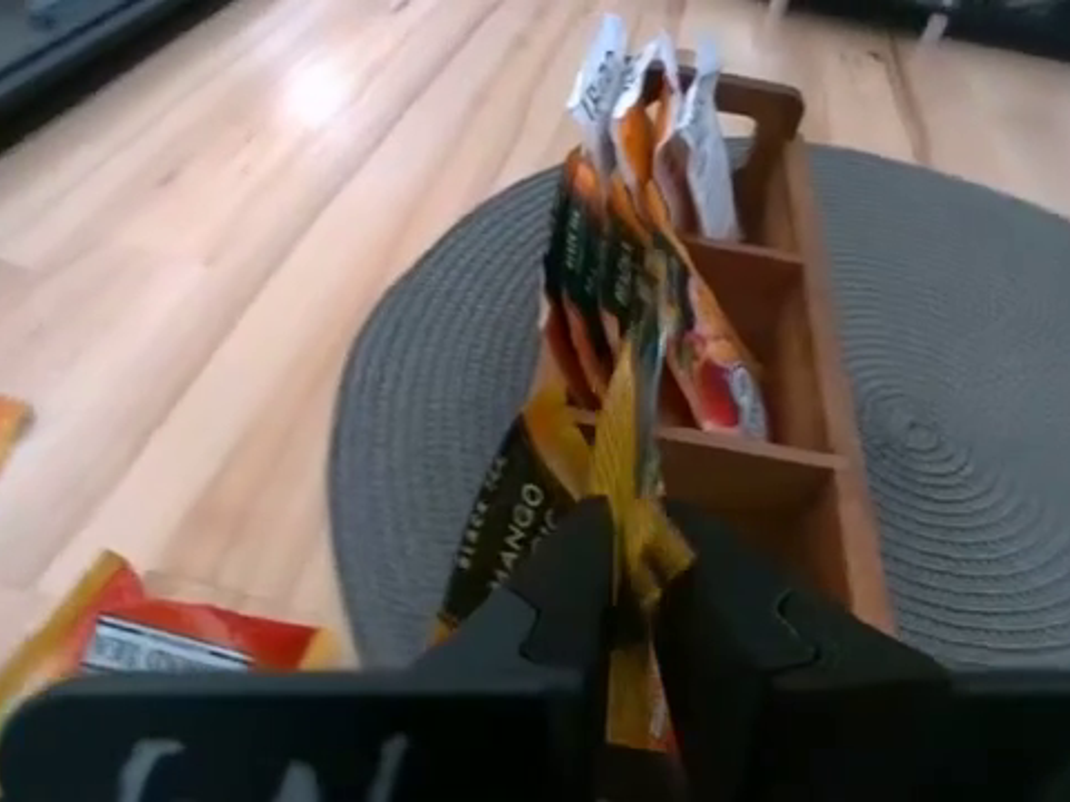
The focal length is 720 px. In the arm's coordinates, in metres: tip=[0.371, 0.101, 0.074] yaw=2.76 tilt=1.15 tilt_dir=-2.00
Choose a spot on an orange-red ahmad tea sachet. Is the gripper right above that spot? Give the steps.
Orange-red ahmad tea sachet: at (117, 631)
Spot straight below the gripper: (576, 736)
Error right in the image ≈ -0.100 m
Error up in the image ≈ 0.010 m
Image right, in the arm's axes = (cos(yaw), sin(yaw)) = (cos(2.76), sin(2.76)) = (-0.928, 0.372)
Image up, in the arm's axes = (-sin(yaw), cos(yaw)) = (-0.372, -0.928)
Move = error right * image right + error up * image up = -0.100 * (-0.928, 0.372) + 0.010 * (-0.372, -0.928) = (0.089, -0.046) m
Goal = tip + move = (0.371, 0.101) + (0.089, -0.046) = (0.460, 0.055) m
Length of the move = sqrt(0.089^2 + (-0.046)^2) = 0.100 m
Lined up (within 0.02 m)? 0.100 >= 0.02, so no
